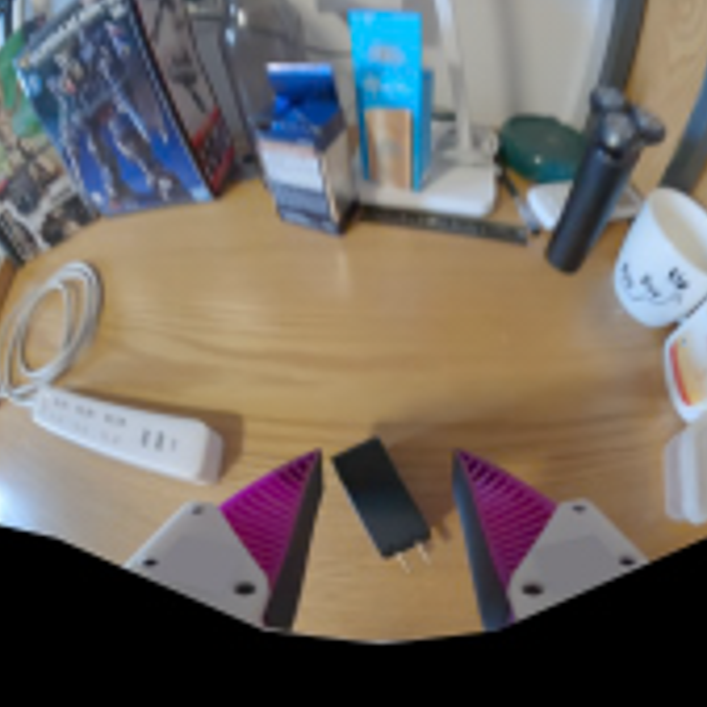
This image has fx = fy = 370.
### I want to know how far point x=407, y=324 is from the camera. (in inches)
10.8

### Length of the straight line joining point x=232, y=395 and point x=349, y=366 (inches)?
3.6

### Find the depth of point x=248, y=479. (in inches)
9.4

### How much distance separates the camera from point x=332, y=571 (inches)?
8.1

